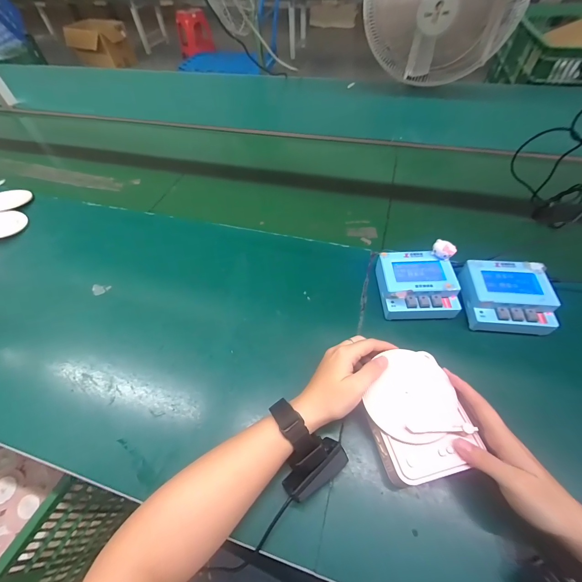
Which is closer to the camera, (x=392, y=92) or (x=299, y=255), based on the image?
(x=299, y=255)

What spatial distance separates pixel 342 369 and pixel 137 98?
1.652 metres

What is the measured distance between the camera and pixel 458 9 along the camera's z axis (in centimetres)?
76.9

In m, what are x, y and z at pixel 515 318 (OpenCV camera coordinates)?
(0.303, 0.037, 0.396)

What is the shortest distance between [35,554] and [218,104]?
168.2cm

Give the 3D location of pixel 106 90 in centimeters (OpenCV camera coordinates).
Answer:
(-83.5, -90.5, 132.8)

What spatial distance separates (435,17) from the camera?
30.83 inches

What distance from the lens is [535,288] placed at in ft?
1.315

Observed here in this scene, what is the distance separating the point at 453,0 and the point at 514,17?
0.520ft

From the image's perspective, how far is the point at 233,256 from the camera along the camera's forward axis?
0.536 meters

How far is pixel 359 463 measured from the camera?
1.102 feet

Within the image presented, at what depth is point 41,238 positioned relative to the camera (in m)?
0.595

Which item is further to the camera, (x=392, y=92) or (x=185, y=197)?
(x=392, y=92)

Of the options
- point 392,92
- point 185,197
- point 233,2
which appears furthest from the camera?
point 233,2

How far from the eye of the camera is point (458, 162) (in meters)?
0.617

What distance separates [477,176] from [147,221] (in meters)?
0.682

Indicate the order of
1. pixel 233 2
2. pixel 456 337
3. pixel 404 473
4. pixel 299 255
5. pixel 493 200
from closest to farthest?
pixel 404 473 < pixel 456 337 < pixel 299 255 < pixel 493 200 < pixel 233 2

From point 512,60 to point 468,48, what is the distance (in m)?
0.630

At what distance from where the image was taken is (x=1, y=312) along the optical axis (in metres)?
0.497

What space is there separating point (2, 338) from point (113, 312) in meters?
0.162

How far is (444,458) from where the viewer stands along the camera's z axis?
29.6cm

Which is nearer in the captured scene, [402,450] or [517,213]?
[402,450]

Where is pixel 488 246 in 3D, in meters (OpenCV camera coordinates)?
(0.396, -0.089, 0.590)
